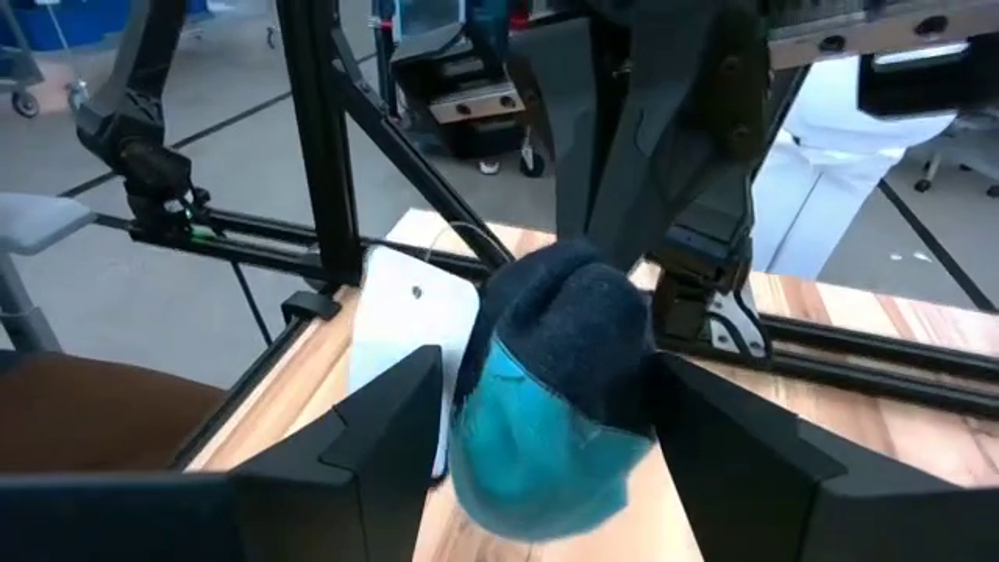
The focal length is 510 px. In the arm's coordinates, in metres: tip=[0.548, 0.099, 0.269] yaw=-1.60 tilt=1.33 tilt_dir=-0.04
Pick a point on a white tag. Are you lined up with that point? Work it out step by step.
White tag: at (417, 305)
Where the gripper would land if lowered vertically: (550, 370)
Error right in the image ≈ -0.030 m
Error up in the image ≈ 0.016 m
Image right, in the arm's axes = (cos(yaw), sin(yaw)) = (cos(-1.60), sin(-1.60)) = (-0.029, -1.000)
Image up, in the arm's axes = (-sin(yaw), cos(yaw)) = (1.000, -0.029)
Move = error right × image right + error up × image up = -0.030 × (-0.029, -1.000) + 0.016 × (1.000, -0.029) = (0.017, 0.030) m
Target = tip + move = (0.548, 0.099) + (0.017, 0.030) = (0.565, 0.129) m
Distance to move = √(0.017² + 0.030²) = 0.034 m
Lined up (within 0.02 m)? 0.034 ≥ 0.02, so no
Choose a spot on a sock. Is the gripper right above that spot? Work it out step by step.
Sock: at (550, 426)
Where the gripper would land if lowered vertically: (550, 370)
Error right in the image ≈ -0.002 m
Error up in the image ≈ -0.019 m
Image right, in the arm's axes = (cos(yaw), sin(yaw)) = (cos(-1.60), sin(-1.60)) = (-0.029, -1.000)
Image up, in the arm's axes = (-sin(yaw), cos(yaw)) = (1.000, -0.029)
Move = error right × image right + error up × image up = -0.002 × (-0.029, -1.000) + (-0.019) × (1.000, -0.029) = (-0.019, 0.003) m
Target = tip + move = (0.548, 0.099) + (-0.019, 0.003) = (0.529, 0.102) m
Distance to move = √((-0.019)² + 0.003²) = 0.019 m
Lined up (within 0.02 m)? 0.019 < 0.02, so yes
